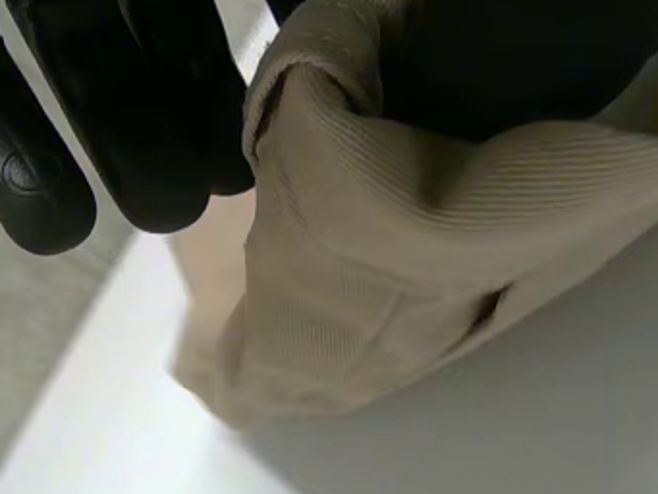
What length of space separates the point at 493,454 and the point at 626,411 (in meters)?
0.039

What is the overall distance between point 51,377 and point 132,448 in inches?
8.60

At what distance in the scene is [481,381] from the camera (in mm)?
236

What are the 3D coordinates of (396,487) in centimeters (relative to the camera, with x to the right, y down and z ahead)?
(2.0, 7.3, 23.5)

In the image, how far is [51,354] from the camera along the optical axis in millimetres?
575

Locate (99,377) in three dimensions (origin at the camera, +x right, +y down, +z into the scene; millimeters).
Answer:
(-152, 86, 489)

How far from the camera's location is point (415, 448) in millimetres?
240

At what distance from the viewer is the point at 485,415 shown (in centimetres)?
22.7

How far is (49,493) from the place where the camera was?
0.439 metres

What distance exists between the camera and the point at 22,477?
49.4cm

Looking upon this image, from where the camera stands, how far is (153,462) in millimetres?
360

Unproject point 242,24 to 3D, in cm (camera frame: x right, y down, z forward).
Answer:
(-8.1, -20.7, 69.6)

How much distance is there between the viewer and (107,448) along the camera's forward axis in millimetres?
410

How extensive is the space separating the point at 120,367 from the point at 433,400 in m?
0.275

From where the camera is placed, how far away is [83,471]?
1.366 feet
